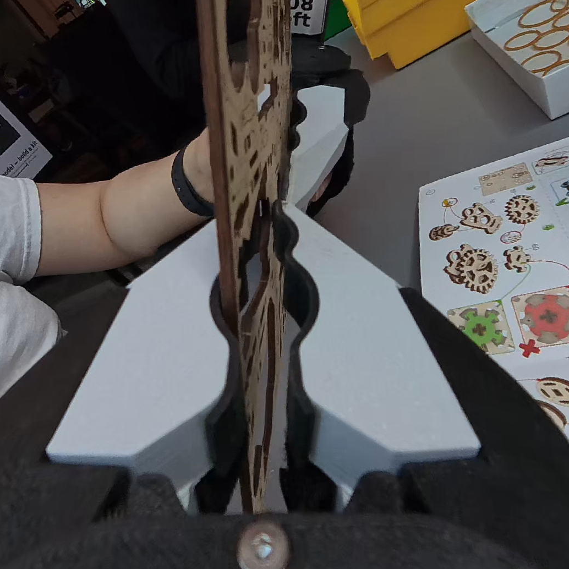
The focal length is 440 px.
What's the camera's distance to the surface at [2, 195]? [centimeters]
41.5 centimeters
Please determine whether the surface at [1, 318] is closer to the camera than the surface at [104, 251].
Yep
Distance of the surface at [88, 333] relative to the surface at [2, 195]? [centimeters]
41.9 centimeters
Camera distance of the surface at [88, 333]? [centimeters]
8.5 centimeters
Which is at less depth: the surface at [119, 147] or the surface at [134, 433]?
The surface at [134, 433]
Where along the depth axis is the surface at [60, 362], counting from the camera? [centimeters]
7.9 centimeters
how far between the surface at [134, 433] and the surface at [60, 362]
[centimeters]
2.2 centimeters
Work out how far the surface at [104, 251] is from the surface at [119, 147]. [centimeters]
262.2 centimeters
